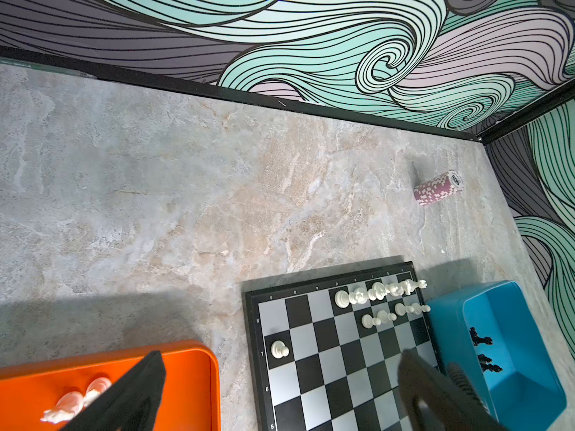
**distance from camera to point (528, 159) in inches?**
~25.8 inches.

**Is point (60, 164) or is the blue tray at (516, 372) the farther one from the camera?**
The blue tray at (516, 372).

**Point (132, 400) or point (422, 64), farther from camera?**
Point (422, 64).

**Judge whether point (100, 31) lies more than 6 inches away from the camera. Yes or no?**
Yes.

